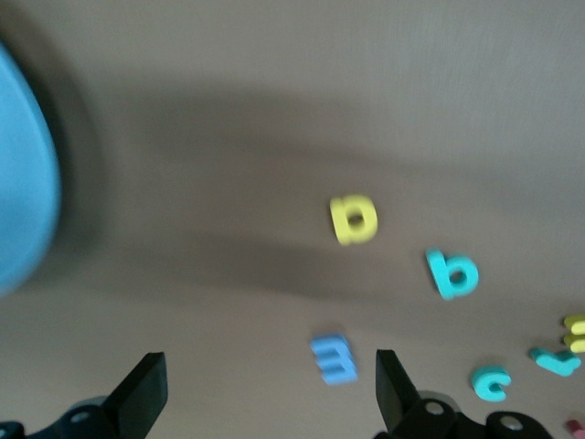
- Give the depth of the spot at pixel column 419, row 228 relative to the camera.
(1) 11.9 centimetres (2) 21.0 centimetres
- 2
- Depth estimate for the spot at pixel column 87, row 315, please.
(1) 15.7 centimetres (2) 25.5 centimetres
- 2
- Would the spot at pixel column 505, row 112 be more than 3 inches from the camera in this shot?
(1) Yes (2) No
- 1
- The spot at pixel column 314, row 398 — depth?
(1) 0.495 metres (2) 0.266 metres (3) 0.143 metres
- 2
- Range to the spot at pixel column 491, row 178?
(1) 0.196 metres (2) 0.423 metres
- 1
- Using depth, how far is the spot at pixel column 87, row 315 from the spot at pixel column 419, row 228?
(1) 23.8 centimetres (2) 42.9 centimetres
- 1
